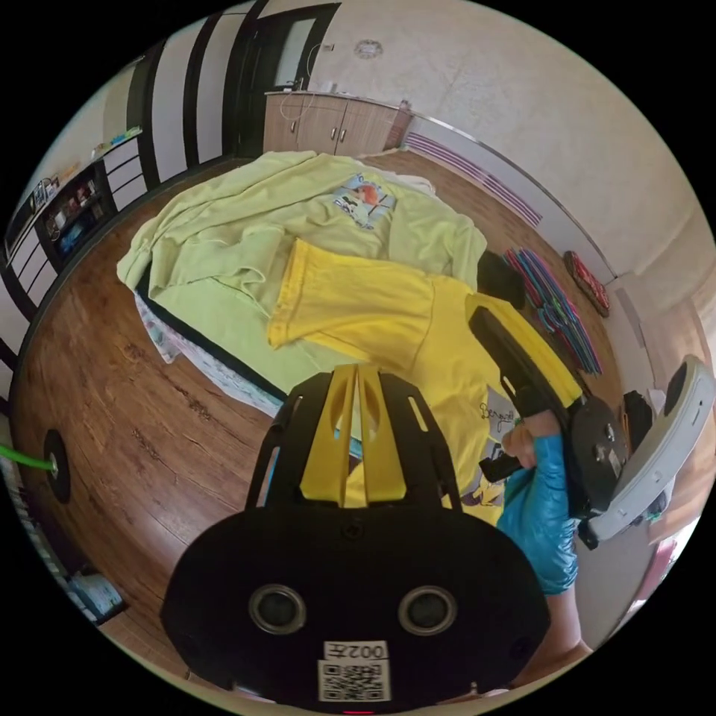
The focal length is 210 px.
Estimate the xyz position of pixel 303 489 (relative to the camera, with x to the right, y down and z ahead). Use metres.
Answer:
(-0.019, 0.041, 0.060)

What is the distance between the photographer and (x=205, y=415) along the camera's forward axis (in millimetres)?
771

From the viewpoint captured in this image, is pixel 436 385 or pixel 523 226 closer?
pixel 436 385

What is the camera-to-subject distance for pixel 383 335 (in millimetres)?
264

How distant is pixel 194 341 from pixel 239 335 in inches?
3.85

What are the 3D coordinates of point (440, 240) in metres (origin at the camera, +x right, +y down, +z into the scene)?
(0.180, -0.281, 0.412)

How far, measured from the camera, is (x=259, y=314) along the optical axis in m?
0.271

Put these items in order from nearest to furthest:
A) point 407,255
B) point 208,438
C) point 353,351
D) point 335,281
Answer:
point 353,351
point 335,281
point 407,255
point 208,438

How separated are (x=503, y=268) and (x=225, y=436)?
1.182 meters

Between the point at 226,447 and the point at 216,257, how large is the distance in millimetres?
807

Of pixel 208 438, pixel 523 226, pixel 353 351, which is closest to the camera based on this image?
pixel 353 351

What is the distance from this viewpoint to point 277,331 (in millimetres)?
228

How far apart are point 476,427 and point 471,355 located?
124mm

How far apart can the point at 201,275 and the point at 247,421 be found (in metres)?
0.727

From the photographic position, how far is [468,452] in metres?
0.277

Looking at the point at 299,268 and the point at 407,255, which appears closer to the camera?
the point at 299,268

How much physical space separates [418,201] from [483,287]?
12.38 inches

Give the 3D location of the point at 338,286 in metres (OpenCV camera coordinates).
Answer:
(-0.033, -0.110, 0.287)

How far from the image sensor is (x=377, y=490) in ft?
0.200

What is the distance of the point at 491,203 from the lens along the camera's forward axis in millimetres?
1229

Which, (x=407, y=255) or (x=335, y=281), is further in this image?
(x=407, y=255)

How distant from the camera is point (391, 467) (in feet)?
0.223

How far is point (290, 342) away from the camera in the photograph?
271 mm
